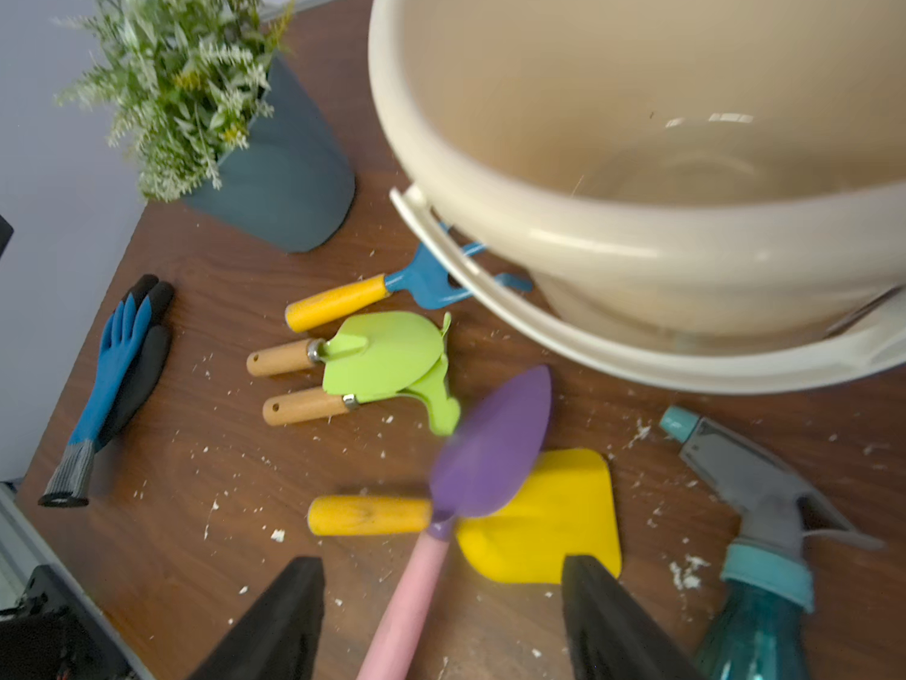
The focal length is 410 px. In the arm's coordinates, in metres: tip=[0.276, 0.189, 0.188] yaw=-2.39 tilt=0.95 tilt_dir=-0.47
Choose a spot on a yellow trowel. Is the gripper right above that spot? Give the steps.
Yellow trowel: at (547, 515)
Spot straight below the gripper: (553, 554)
Gap right in the picture ≈ 0.001 m
Gap up in the picture ≈ 0.018 m
Picture right, in the arm's axes = (cos(yaw), sin(yaw)) = (cos(-2.39), sin(-2.39)) = (-0.731, -0.683)
Picture up, in the arm's axes = (-sin(yaw), cos(yaw)) = (0.683, -0.731)
Move = gap right × picture right + gap up × picture up = 0.001 × (-0.731, -0.683) + 0.018 × (0.683, -0.731) = (0.012, -0.014) m
Goal = tip + move = (0.276, 0.189) + (0.012, -0.014) = (0.288, 0.175) m
Length of the move = √(0.012² + (-0.014)²) = 0.018 m
Lined up (within 0.02 m)? 0.018 < 0.02, so yes
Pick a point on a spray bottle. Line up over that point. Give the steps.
Spray bottle: at (761, 610)
Spot straight below the gripper: (553, 554)
Gap right in the picture ≈ 0.090 m
Gap up in the picture ≈ -0.018 m
Picture right, in the arm's axes = (cos(yaw), sin(yaw)) = (cos(-2.39), sin(-2.39)) = (-0.731, -0.683)
Picture up, in the arm's axes = (-sin(yaw), cos(yaw)) = (0.683, -0.731)
Move = gap right × picture right + gap up × picture up = 0.090 × (-0.731, -0.683) + (-0.018) × (0.683, -0.731) = (-0.078, -0.048) m
Goal = tip + move = (0.276, 0.189) + (-0.078, -0.048) = (0.198, 0.141) m
Length of the move = √((-0.078)² + (-0.048)²) = 0.092 m
Lined up before moving (within 0.02 m)? 0.092 ≥ 0.02, so no
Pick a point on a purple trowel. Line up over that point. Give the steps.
Purple trowel: at (491, 446)
Spot straight below the gripper: (553, 554)
Gap right in the picture ≈ -0.026 m
Gap up in the picture ≈ 0.056 m
Picture right, in the arm's axes = (cos(yaw), sin(yaw)) = (cos(-2.39), sin(-2.39)) = (-0.731, -0.683)
Picture up, in the arm's axes = (-sin(yaw), cos(yaw)) = (0.683, -0.731)
Move = gap right × picture right + gap up × picture up = -0.026 × (-0.731, -0.683) + 0.056 × (0.683, -0.731) = (0.057, -0.023) m
Goal = tip + move = (0.276, 0.189) + (0.057, -0.023) = (0.333, 0.166) m
Length of the move = √(0.057² + (-0.023)²) = 0.061 m
Lined up before moving (within 0.02 m)? 0.061 ≥ 0.02, so no
